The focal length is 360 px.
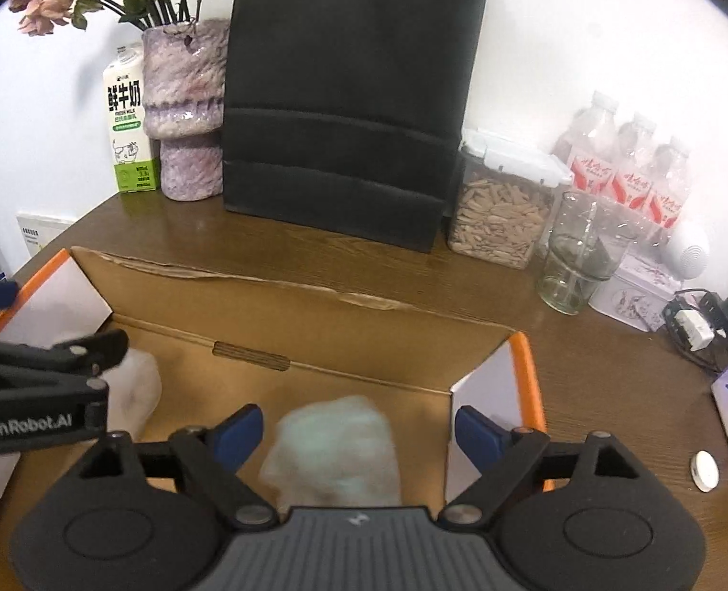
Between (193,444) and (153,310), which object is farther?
(153,310)

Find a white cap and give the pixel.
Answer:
[705, 468]

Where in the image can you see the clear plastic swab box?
[135, 392]

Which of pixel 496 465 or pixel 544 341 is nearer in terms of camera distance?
pixel 496 465

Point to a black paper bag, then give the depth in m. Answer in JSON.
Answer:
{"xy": [350, 101], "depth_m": 0.308}

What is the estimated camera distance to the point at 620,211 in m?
0.338

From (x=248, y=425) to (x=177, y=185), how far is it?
40.6 centimetres

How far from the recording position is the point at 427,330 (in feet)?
0.680

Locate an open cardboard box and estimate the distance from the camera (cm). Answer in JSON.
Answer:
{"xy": [312, 296], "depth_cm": 20.3}

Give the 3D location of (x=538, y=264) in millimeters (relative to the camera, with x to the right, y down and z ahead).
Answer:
(208, -40, 389)

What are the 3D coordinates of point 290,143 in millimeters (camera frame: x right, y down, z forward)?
(-77, -163, 347)

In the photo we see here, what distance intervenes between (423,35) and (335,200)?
0.196 m

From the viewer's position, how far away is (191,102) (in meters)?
0.333

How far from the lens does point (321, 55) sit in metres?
0.287

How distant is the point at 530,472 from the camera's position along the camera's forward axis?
6.9 cm

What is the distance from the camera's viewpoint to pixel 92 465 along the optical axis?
6.0 cm

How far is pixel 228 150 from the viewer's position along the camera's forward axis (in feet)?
1.196

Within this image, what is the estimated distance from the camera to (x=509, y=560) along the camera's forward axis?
40 millimetres

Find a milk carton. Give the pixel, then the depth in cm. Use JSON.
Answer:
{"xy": [128, 124], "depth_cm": 37.9}

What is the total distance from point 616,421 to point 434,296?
0.671 ft

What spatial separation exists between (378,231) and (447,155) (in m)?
0.113

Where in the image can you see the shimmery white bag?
(333, 452)

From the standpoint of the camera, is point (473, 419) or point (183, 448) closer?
point (183, 448)
